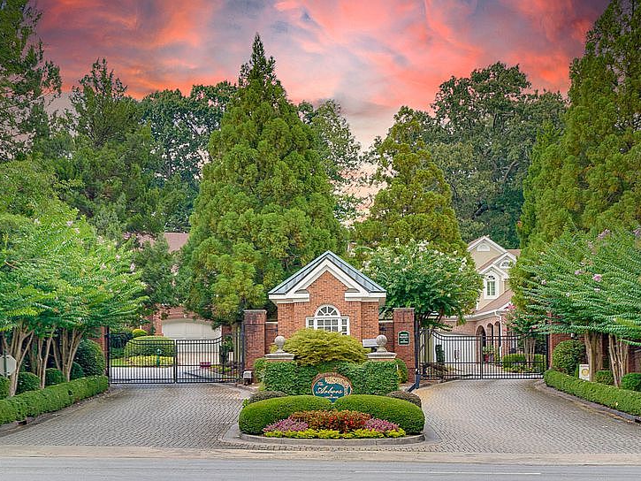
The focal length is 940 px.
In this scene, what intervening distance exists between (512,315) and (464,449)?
24.6 m

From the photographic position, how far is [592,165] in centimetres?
3514

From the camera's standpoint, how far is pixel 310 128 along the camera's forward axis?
4189 cm

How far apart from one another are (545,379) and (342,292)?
8.51 meters

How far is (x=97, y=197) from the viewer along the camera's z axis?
4406cm

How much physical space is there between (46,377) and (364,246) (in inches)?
773

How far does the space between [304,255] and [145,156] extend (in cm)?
1026

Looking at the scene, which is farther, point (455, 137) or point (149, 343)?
point (455, 137)

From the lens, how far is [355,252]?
148ft

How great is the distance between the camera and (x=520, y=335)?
41.2 meters

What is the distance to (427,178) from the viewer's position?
152ft

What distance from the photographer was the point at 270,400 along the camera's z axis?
822 inches

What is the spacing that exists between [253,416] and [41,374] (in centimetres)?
1092

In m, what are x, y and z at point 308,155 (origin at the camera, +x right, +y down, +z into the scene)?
(-0.55, -3.77, 41.73)

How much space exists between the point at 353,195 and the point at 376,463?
158ft

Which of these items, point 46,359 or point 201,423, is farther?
point 46,359

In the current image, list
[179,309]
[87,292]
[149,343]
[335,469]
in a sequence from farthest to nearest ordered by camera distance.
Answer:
[179,309]
[149,343]
[87,292]
[335,469]

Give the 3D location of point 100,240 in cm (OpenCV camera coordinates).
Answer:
(-757, -2, 3258)

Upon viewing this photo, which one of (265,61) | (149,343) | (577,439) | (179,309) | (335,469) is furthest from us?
(179,309)

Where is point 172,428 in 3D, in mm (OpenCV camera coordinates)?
(-3538, 4503, 22679)

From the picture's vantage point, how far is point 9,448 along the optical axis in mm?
18983

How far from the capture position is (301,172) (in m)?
41.0

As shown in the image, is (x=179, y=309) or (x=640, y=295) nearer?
(x=640, y=295)
